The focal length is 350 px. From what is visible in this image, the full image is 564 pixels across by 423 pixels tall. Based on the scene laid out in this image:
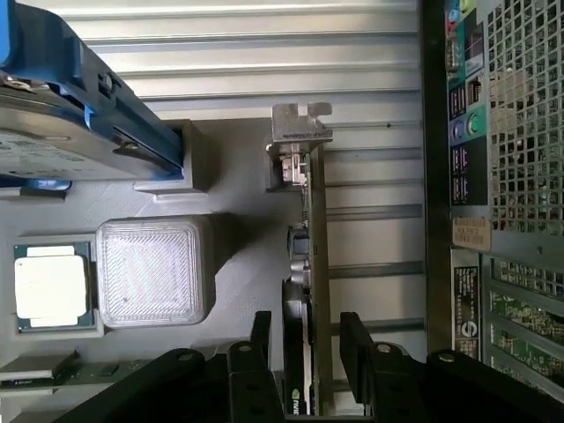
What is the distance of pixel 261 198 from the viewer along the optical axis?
0.23 meters

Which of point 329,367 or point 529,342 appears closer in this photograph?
point 529,342

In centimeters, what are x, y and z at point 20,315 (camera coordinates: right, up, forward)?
(-15.9, -6.1, 21.0)

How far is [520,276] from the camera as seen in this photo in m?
0.19

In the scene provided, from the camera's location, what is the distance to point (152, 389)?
9.0 centimetres

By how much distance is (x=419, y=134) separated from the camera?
237 millimetres

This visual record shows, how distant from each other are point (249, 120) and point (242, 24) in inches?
2.64

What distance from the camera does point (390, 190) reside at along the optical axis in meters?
0.24

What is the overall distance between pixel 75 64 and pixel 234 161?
0.481 feet

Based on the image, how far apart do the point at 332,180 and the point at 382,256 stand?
0.204ft

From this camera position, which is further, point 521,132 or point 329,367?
point 329,367

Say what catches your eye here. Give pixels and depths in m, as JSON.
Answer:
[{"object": "square silver CPU chip", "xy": [52, 285], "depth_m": 0.210}, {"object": "translucent block", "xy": [154, 269], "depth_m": 0.089}, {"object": "gpu", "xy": [313, 229], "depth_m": 0.153}]

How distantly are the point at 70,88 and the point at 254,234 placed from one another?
157 millimetres

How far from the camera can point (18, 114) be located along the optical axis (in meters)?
0.09

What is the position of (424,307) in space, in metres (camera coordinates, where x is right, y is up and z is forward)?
(0.098, -0.063, 0.239)

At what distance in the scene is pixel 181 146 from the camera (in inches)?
7.45

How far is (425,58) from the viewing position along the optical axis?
0.22 meters

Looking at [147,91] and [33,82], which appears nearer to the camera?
[33,82]
